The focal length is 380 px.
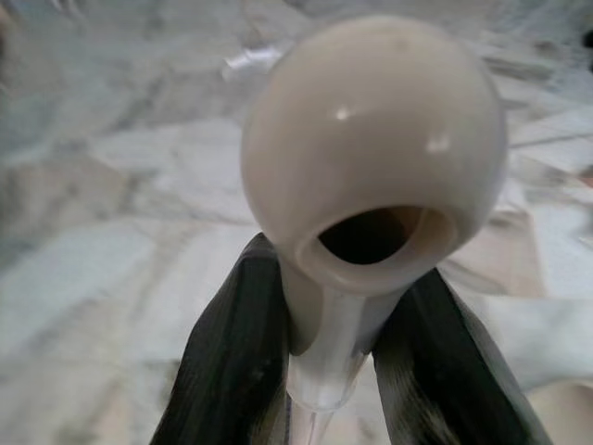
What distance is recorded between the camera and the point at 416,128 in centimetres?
5.7

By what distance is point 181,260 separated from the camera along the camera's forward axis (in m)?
0.932

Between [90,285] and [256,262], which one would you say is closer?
[256,262]

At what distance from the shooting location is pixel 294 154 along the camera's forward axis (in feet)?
0.212

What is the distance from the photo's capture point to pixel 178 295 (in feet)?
2.889

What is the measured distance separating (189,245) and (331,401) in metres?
0.894

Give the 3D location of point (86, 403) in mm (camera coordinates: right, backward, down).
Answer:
(-458, -797, 387)

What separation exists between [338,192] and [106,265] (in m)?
1.024

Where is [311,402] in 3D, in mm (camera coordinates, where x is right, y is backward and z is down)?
(3, -108, 52)

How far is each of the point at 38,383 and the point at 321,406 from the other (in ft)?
3.188

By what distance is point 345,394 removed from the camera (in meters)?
0.107

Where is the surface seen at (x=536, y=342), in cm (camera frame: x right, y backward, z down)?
(50.0, -79.3, 25.5)

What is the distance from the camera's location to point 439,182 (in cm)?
6.2

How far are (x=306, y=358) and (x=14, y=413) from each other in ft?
3.364

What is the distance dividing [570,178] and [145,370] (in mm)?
1121

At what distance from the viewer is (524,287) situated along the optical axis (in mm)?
834

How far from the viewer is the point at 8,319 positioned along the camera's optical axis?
901 millimetres

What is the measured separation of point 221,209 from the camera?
3.307ft

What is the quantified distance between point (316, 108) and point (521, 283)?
93.1 cm

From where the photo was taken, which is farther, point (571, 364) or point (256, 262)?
point (571, 364)
